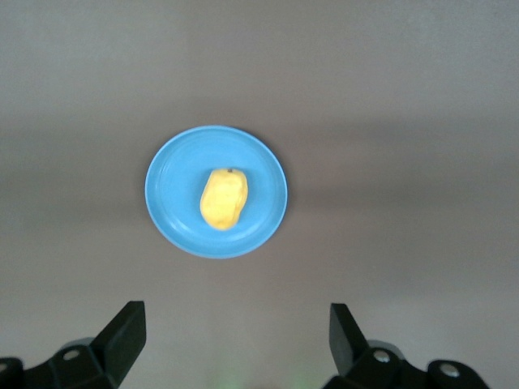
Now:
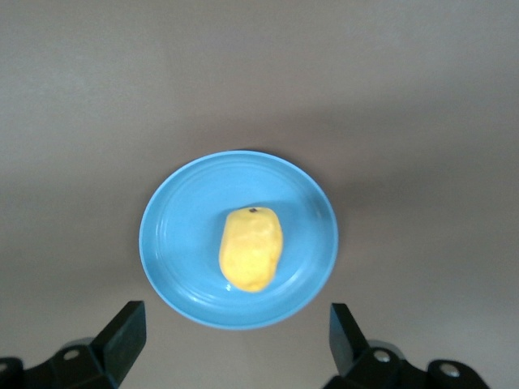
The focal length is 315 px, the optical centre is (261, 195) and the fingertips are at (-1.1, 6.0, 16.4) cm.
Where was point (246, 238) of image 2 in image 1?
[222, 188]
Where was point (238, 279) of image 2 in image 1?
[211, 216]
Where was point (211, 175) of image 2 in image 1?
[205, 141]
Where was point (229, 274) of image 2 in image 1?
[205, 212]
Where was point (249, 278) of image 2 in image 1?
[218, 217]
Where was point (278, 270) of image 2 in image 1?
[241, 218]
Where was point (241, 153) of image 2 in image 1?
[230, 130]
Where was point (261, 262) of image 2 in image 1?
[229, 207]
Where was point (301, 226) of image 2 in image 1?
[263, 191]
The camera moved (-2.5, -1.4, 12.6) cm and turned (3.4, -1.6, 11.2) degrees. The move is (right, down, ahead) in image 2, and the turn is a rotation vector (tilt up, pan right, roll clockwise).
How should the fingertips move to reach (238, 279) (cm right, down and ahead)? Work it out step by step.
In image 1: (211, 216)
Lens distortion: small
Without the rotation = (211, 216) rotated by (-3.4, 1.6, -11.2) degrees = (226, 243)
Shift in y = 243 − 279 = -36 px
Pixels from centre = 243 − 195 = 48 px
Depth = (focal length × move down − pixels from centre × move ahead) / shift = (315 × (-1.4) − 48 × 12.6) / (-36) = (-441 − 604.8) / (-36) = -1045.8 / (-36) = 29.0 cm
Right of the camera = (x − centre x) × depth / focal length = (238 − 261) × 29.0 / 315 = -2.1 cm
Down from the camera = (y − centre y) × depth / focal length = (279 − 195) × 29.0 / 315 = 7.7 cm
From the fingertips = (right, down, depth) − fingertips = (-2.1, 7.7, 29.0) − (-1.1, 6.0, 16.4) = (-1.0, 1.7, 12.6) cm
If I closed now, would that point be between the fingertips? no
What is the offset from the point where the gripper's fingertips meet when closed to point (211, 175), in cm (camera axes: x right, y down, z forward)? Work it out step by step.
In image 1: (205, 141)
Lens distortion: small
Without the rotation = (205, 141) rotated by (-3.4, 1.6, -11.2) degrees = (207, 171)
Shift in x = 207 − 211 = -4 px, too small to triangulate
Depth by eye ≈ 30.4 cm
Right of the camera = (x − centre x) × depth / focal length = (211 − 261) × 30.4 / 315 = -4.8 cm
Down from the camera = (y − centre y) × depth / focal length = (175 − 195) × 30.4 / 315 = -1.9 cm
From the fingertips = (right, down, depth) − fingertips = (-4.8, -1.9, 30.4) − (-1.1, 6.0, 16.4) = (-3.7, -7.9, 14.0) cm
If I closed now, would that point be between the fingertips? no
